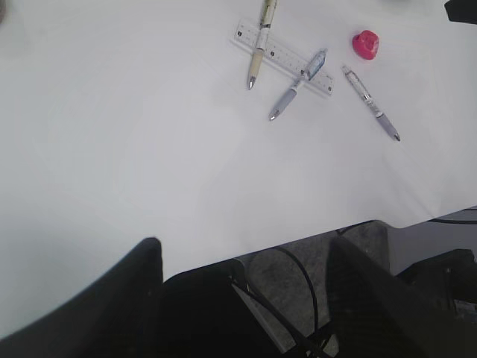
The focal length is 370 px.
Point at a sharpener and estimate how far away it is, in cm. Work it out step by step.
Location: (367, 42)
Edge pixels: (365, 30), (365, 59)
Span in the image = 59 - 30 = 29 px
Real span ≈ 4.3 cm
Depth = focal length * real span / span in the image = 370 * 4.3 / 29 = 54.9 cm
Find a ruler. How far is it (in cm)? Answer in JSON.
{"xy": [287, 58], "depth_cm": 50.6}
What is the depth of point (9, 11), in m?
0.35
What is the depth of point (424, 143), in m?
0.64
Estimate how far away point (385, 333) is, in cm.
7.7
